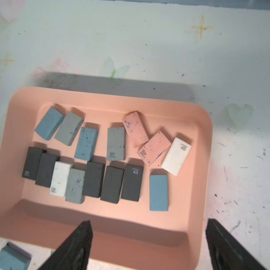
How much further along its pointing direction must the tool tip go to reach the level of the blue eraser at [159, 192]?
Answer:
About 9.2 centimeters.
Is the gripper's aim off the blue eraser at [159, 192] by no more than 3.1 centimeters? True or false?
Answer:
false
